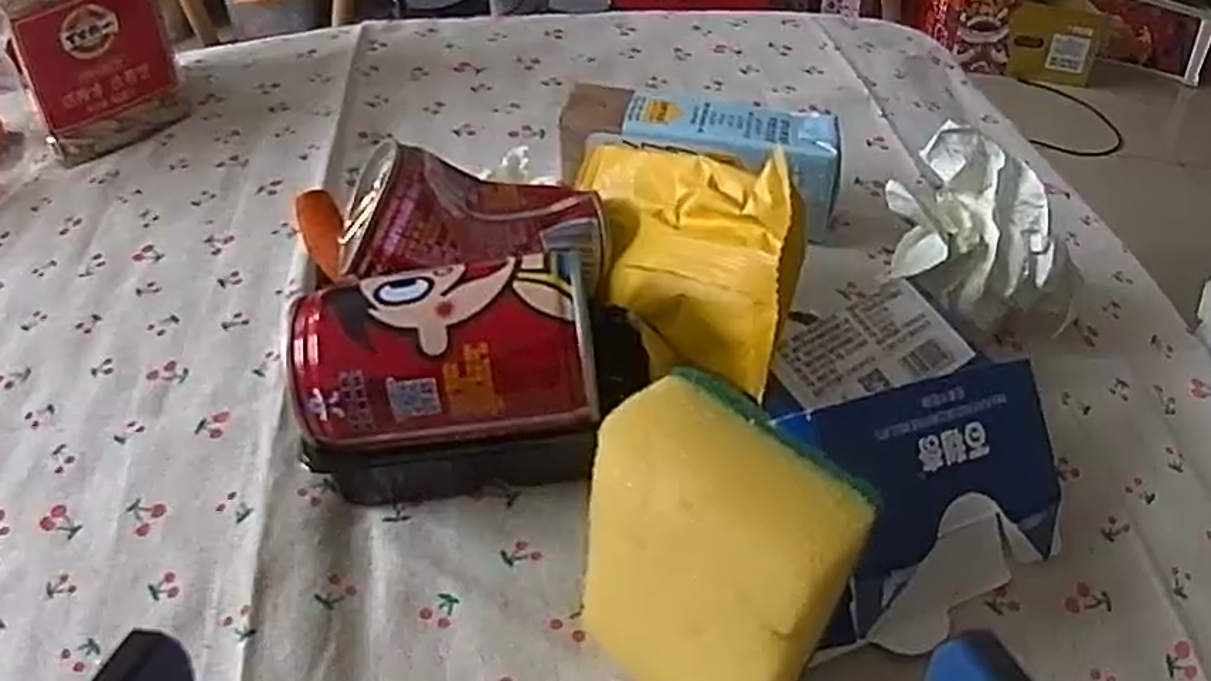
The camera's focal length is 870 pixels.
would the sponge be more than 15 cm across
=> nope
In this picture, how far from the camera is the sponge (cm)?
=> 17.4 cm.
How far off is the yellow wrapper from whoever took this picture (cm)?
=> I'd estimate 26.4 cm.
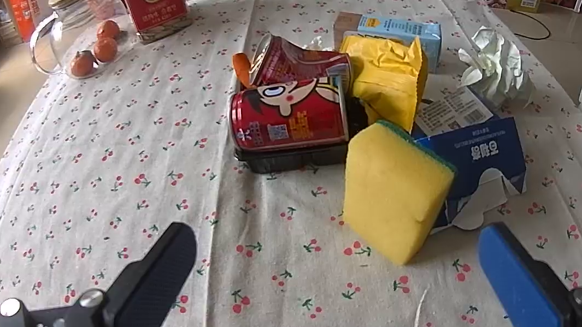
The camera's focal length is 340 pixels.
In this picture, how far from the camera is the sponge seen at [397, 184] (cm)?
=> 17.6 cm.
How far off is the yellow wrapper from whoever took this picture (cm)?
=> I'd estimate 26.9 cm.
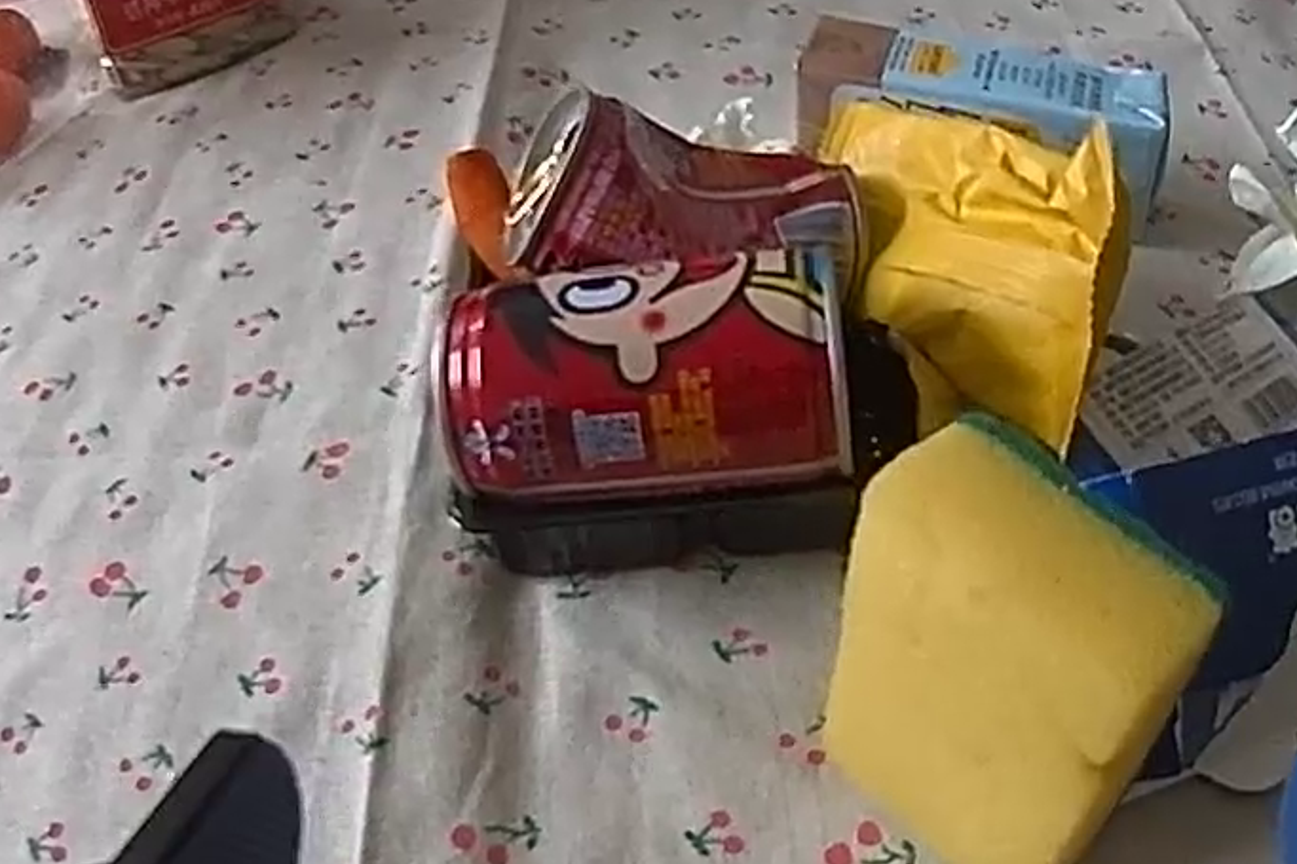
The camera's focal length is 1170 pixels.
In this picture, how far from the camera is the sponge seen at [1020, 633] (cm)?
=> 17.8 cm.
How far off is the yellow wrapper from whoever took this picture (cm)?
=> I'd estimate 26.2 cm.
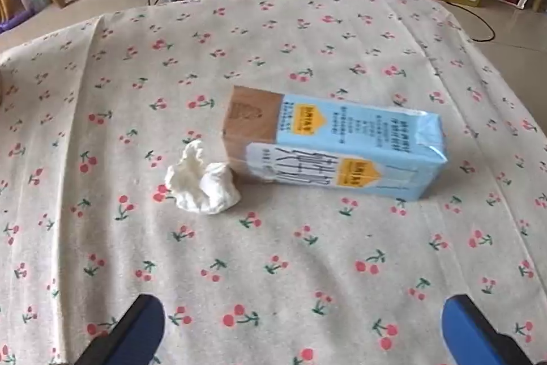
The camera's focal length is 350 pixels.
In this picture, how far from the camera is the white tissue (cm)?
=> 18.9 cm.
How far off is the light-blue carton from whoever took this picture (cm)?
=> I'd estimate 16.9 cm.
